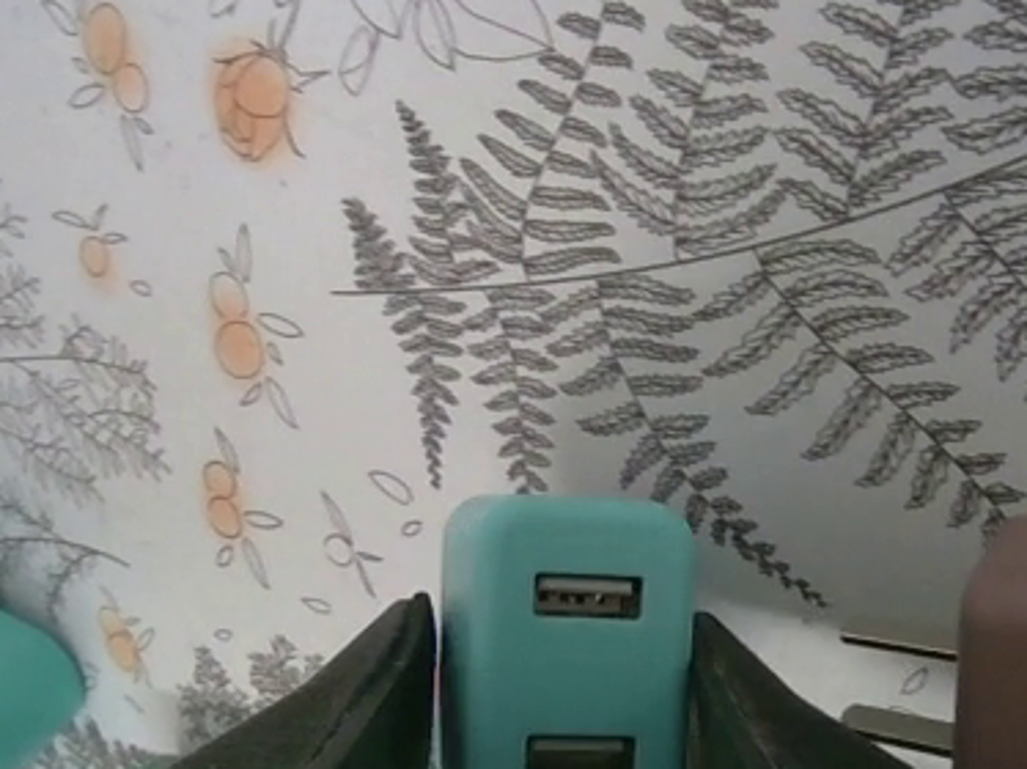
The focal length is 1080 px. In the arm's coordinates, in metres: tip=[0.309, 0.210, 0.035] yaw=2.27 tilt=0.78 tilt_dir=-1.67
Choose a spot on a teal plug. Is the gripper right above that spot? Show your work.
Teal plug: pixel (561, 676)
Going straight down, the gripper lands at: (553, 631)
Error right in the image ≈ 0.012 m
Error up in the image ≈ 0.003 m
Image right, in the arm's axes = (cos(yaw), sin(yaw)) = (cos(2.27), sin(2.27)) = (-0.644, 0.765)
Image up, in the arm's axes = (-sin(yaw), cos(yaw)) = (-0.765, -0.644)
Move = error right × image right + error up × image up = 0.012 × (-0.644, 0.765) + 0.003 × (-0.765, -0.644) = (-0.010, 0.007) m
New position = tip + move = (0.309, 0.210) + (-0.010, 0.007) = (0.299, 0.217) m
Distance to move = √((-0.010)² + 0.007²) = 0.012 m
Lined up (within 0.02 m)? 0.012 < 0.02, so yes
